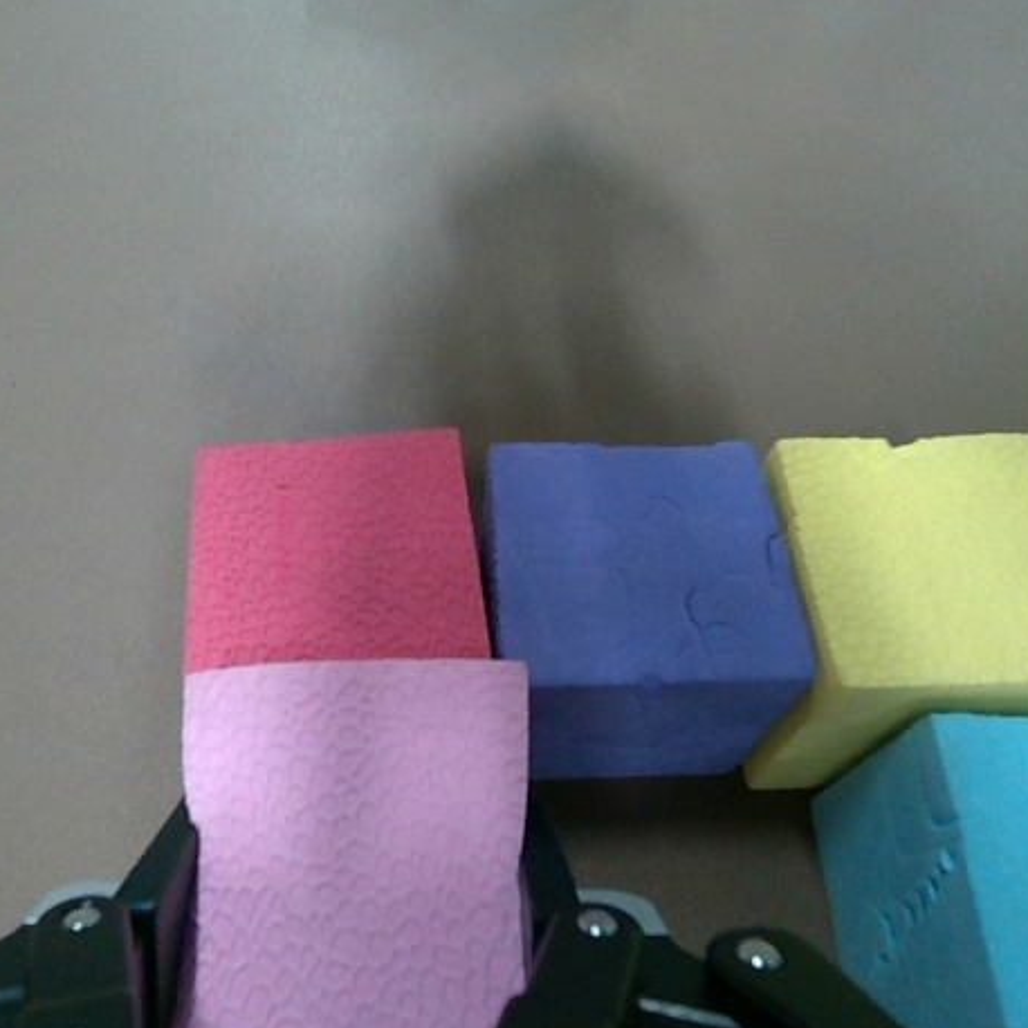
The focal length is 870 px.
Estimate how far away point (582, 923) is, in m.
0.116
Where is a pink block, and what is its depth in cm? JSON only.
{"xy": [353, 858], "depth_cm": 13.4}
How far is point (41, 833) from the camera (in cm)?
21.0
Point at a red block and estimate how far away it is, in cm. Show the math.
Position in the image: (331, 553)
Opposite edges: (190, 557), (475, 543)
Apparent size = √((475 − 190)² + (557 − 543)²) = 285 px
Physical size ≈ 5.9 cm
Depth = focal length × physical size ÷ apparent size = 870 × 5.9 ÷ 285 = 18.0 cm
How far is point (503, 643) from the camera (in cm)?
17.0
